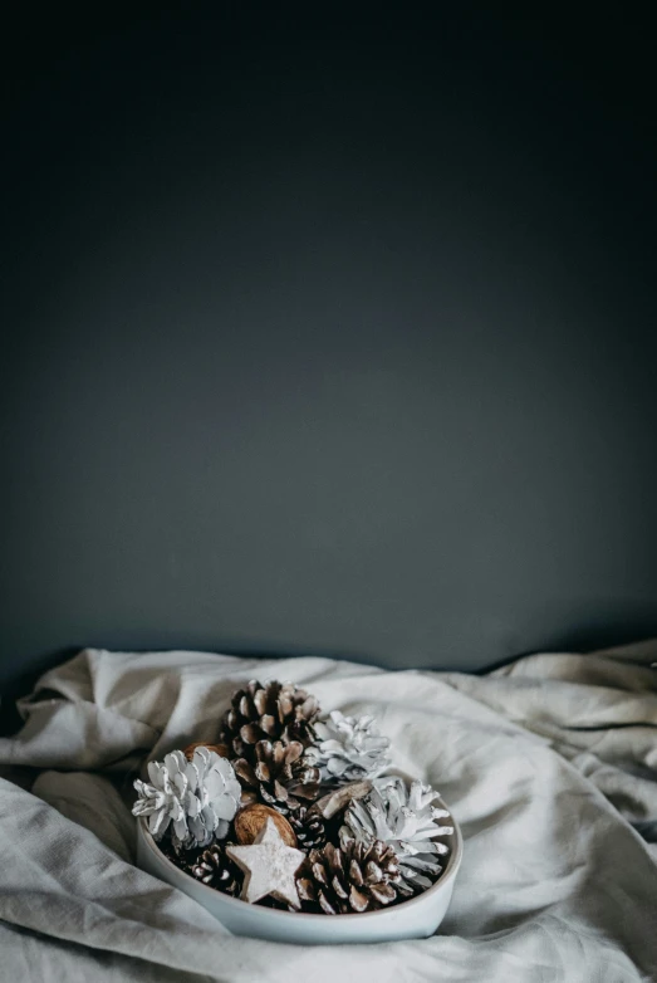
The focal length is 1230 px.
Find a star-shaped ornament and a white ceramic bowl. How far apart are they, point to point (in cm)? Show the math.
Star-shaped ornament: pixel (268, 867), depth ≈ 67.5 cm
White ceramic bowl: pixel (303, 923), depth ≈ 66.4 cm
Difference across the image ≈ 3.3 cm
Depth difference = 67.5 - 66.4 = 1.1 cm
Distance = √(difference across the image² + depth difference²) = √(3.3² + 1.1²) = 3.5 cm
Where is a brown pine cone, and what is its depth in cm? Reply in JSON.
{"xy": [348, 878], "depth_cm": 68.1}
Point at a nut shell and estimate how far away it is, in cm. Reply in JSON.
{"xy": [258, 822], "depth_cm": 70.8}
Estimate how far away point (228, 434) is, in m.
0.916
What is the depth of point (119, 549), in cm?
93.3
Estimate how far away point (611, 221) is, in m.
0.901
